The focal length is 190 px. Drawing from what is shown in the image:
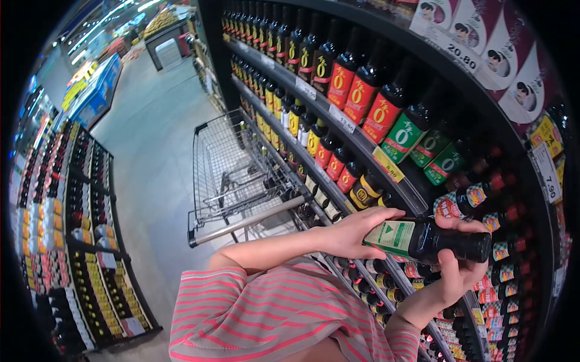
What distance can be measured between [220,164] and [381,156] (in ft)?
3.411

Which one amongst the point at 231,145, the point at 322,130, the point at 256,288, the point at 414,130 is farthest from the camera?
the point at 231,145

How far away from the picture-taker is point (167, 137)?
5.818 ft

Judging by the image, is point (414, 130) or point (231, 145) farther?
point (231, 145)

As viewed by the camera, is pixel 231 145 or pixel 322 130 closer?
pixel 322 130

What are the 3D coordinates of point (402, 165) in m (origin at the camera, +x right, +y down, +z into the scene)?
(0.279, -0.067, 0.411)

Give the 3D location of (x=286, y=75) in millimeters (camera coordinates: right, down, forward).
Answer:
(-23, -365, 504)

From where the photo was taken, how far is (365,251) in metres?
0.285

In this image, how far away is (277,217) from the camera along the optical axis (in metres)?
1.456

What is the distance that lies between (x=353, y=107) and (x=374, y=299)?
1.104 meters

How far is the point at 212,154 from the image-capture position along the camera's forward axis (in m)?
1.163

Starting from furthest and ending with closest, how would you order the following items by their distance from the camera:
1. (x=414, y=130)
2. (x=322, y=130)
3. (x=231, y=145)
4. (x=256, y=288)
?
(x=231, y=145) → (x=322, y=130) → (x=414, y=130) → (x=256, y=288)

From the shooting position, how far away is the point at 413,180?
0.407m

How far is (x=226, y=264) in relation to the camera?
0.310m

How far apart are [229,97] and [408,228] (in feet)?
4.224

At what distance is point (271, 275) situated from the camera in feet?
1.003

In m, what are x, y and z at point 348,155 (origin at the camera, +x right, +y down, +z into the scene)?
(0.166, -0.109, 0.541)

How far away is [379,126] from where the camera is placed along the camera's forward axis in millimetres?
355

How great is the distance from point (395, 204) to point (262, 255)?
354 millimetres

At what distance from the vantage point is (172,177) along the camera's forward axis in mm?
1569

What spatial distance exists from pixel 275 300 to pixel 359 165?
42.7 centimetres

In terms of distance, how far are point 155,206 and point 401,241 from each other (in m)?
2.016
